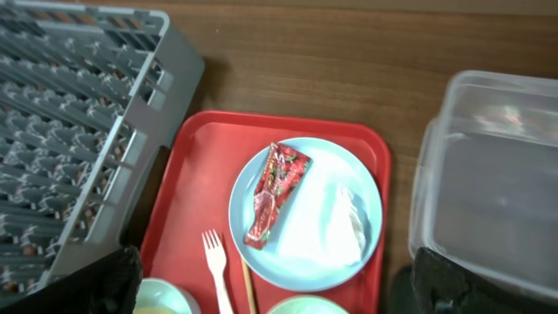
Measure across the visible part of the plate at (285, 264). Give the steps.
Physical size ≈ 18.5 cm
Opposite edges: (229, 215), (381, 215)
Apparent size = 381 - 229 = 152 px
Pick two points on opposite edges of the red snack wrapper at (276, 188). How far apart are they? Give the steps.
Physical size ≈ 13.3 cm
Opposite edges: (255, 248), (291, 148)
Apparent size = √((291 - 255)² + (248 - 148)²) = 106 px
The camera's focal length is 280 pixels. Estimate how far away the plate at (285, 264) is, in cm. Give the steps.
Distance = focal length · physical size / apparent size = 280 · 18.5 / 152 = 34.1 cm
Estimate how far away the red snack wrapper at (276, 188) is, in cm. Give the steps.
Distance = focal length · physical size / apparent size = 280 · 13.3 / 106 = 35.1 cm
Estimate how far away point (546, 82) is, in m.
0.26
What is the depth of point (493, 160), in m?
0.34
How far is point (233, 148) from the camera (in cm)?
40.8
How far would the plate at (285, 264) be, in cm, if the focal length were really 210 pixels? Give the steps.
Distance = focal length · physical size / apparent size = 210 · 18.5 / 152 = 25.6 cm
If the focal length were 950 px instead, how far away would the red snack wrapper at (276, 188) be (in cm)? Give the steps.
Distance = focal length · physical size / apparent size = 950 · 13.3 / 106 = 119.2 cm
